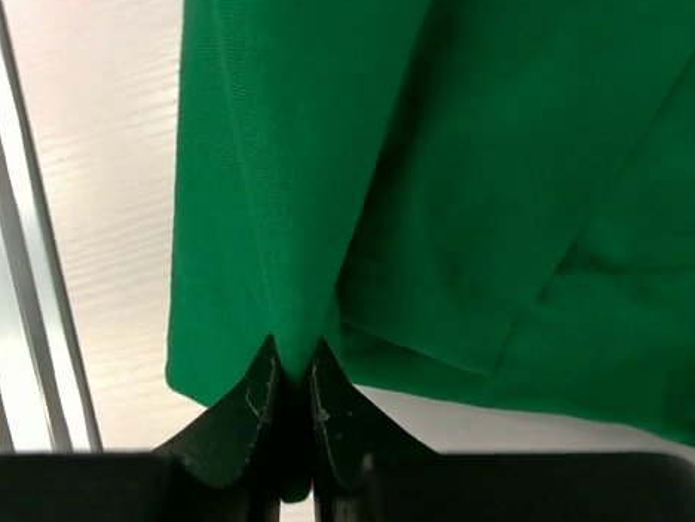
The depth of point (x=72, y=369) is 23.0 centimeters.
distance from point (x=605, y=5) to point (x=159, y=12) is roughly 15.2 centimeters
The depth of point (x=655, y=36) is 18.0 centimeters.
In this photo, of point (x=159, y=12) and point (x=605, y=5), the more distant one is point (x=159, y=12).
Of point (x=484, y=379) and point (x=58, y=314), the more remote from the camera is point (x=58, y=314).
